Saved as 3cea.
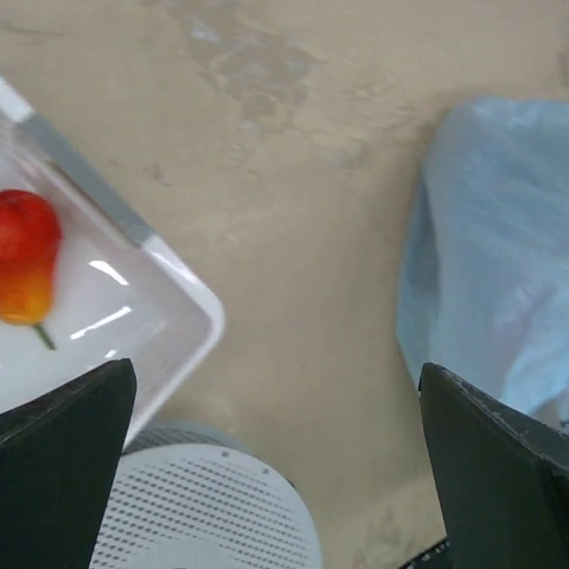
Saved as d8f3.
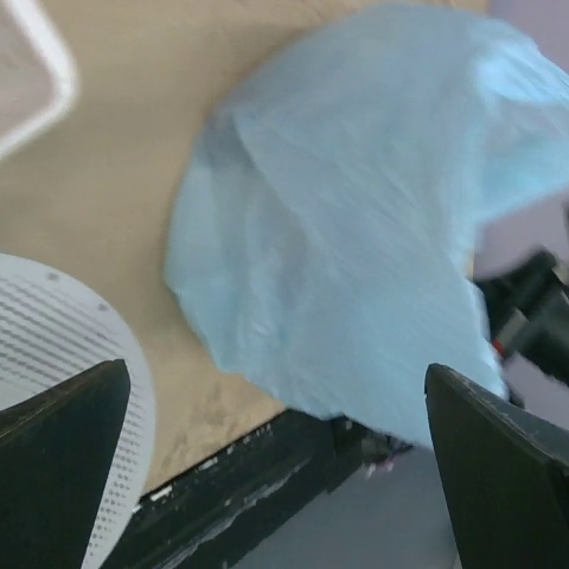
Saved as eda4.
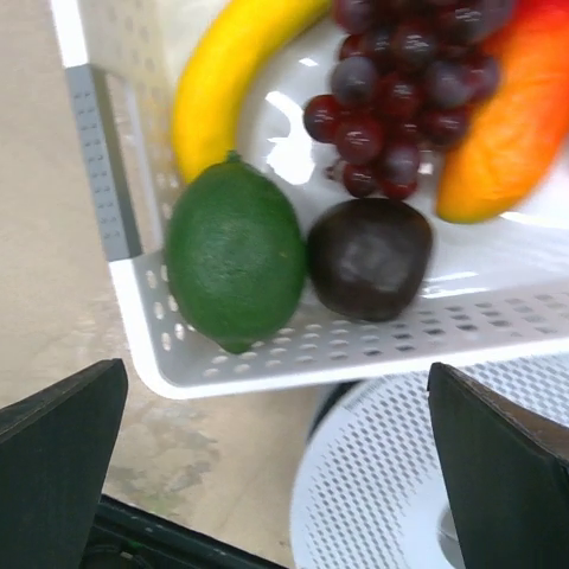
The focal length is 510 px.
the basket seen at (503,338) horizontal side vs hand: Right.
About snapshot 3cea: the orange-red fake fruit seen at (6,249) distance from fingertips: 18.8 cm.
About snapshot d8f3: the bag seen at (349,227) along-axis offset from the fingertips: 10.6 cm.
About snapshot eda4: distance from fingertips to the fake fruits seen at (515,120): 15.6 cm.
